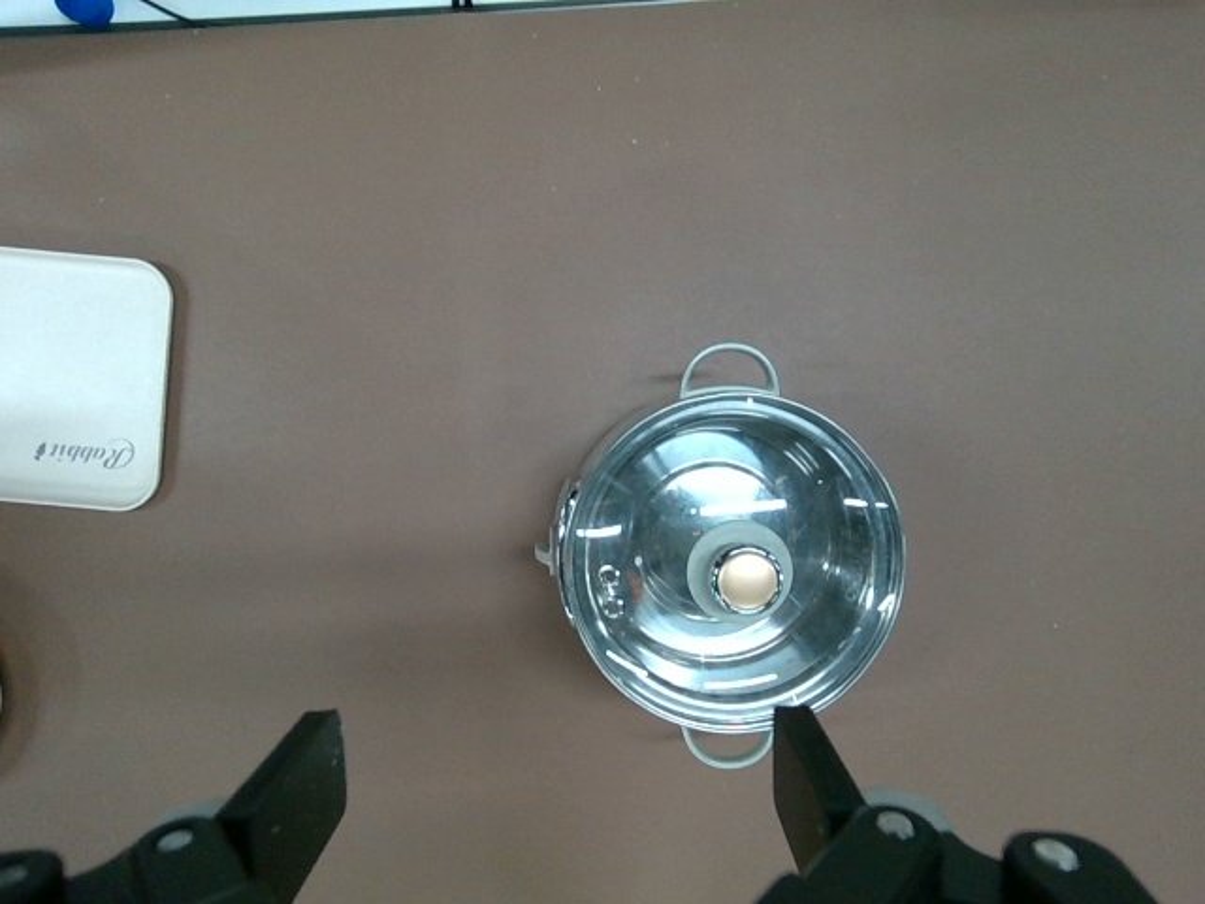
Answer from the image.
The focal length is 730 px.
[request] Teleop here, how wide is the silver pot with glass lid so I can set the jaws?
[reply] 25.1 centimeters
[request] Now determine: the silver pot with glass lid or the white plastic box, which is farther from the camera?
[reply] the white plastic box
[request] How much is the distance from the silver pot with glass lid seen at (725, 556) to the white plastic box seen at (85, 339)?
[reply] 58.3 centimeters
